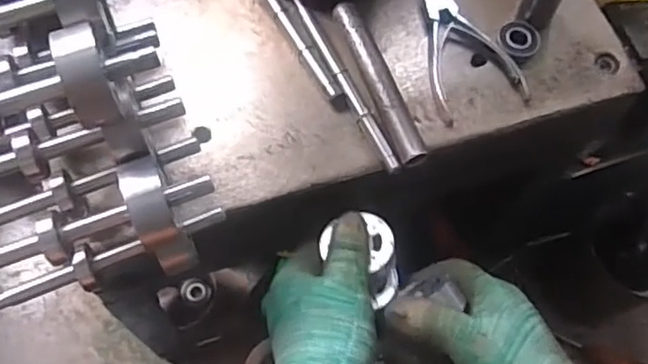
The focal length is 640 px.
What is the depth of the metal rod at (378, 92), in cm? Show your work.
Endpoints: (345, 3), (416, 163)
Actual size ≈ 13.2 cm
Apparent size = √((416 - 345)² + (163 - 3)²) = 175 px
Distance from the camera = focal length · actual size / apparent size = 640 · 13.2 / 175 = 48.3 cm
